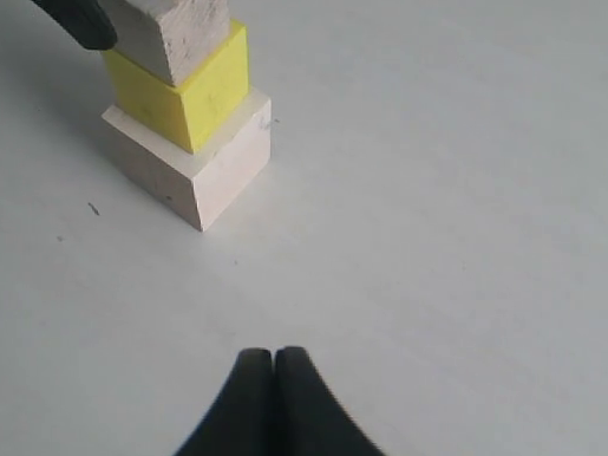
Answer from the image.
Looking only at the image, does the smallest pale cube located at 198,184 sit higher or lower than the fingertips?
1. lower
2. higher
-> 2
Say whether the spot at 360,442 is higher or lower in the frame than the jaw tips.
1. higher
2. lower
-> 2
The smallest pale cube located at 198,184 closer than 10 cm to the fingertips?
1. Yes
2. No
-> 2
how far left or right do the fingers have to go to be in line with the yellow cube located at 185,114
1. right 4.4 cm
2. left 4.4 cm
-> 2
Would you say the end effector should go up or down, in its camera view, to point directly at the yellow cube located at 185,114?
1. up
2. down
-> 1
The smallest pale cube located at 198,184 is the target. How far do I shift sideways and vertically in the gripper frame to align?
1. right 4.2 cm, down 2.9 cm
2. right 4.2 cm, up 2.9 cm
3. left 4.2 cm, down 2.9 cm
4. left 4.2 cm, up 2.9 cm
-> 3
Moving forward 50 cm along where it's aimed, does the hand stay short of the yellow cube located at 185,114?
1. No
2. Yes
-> 1
